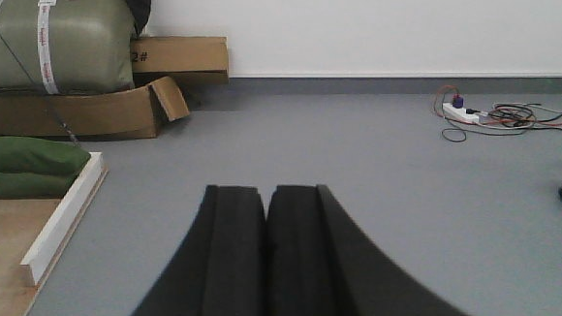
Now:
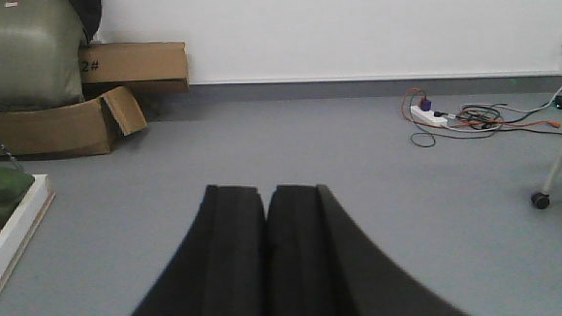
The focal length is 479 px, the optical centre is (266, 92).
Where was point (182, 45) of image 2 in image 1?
[223, 39]
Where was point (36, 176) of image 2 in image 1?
[92, 153]
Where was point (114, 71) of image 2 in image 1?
[161, 62]
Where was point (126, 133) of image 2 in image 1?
[171, 119]
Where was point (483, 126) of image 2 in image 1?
[515, 124]
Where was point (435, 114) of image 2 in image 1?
[467, 112]
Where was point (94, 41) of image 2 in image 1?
[143, 34]
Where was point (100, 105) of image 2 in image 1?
[148, 92]
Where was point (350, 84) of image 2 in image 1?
[383, 81]
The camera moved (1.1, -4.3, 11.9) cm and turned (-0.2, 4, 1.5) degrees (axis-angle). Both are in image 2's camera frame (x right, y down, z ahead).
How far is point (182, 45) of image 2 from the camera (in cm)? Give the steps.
In image 1: (223, 39)
Lens distortion: small
With the camera's turn undone = (223, 39) rotated by (0.2, -4, -1.5) degrees = (188, 38)
Disparity in y = 38 - 45 = -7 px, too small to triangulate
Estimated depth: about 233.8 cm
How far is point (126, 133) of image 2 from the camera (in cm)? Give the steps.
In image 1: (171, 119)
Lens distortion: small
With the camera's turn undone = (171, 119) rotated by (0.2, -4, -1.5) degrees = (136, 121)
Disparity in y = 121 - 133 = -12 px
Pixels from centre = 121 - 92 = 29 px
Depth = (focal length * move down - pixels from centre * move ahead) / disparity = (479 * (-4.3) - 29 * 11.9) / (-12) = (-2059.7 - 345.1) / (-12) = -2404.8 / (-12) = 200.4 cm
